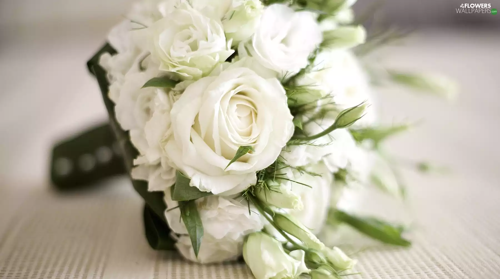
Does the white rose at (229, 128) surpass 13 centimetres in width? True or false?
false
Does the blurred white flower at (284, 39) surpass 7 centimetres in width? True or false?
false
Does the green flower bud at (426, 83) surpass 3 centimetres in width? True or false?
false
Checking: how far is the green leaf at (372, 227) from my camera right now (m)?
0.353
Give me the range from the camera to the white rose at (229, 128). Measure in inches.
11.5
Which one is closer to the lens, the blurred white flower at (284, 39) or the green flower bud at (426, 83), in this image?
blurred white flower
